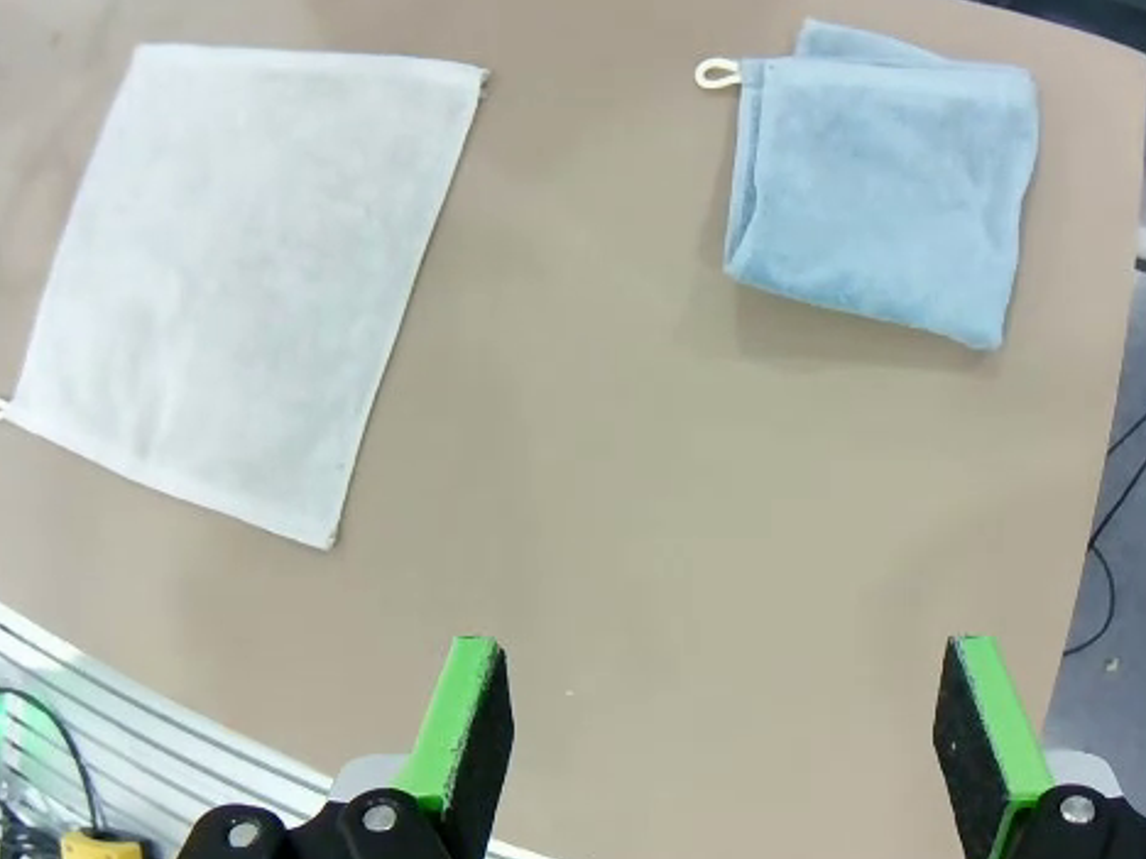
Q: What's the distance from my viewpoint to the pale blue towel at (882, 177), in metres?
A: 0.499 m
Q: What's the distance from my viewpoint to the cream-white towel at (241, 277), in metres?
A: 0.563 m
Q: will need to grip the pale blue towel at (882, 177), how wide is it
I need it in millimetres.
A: 176 mm
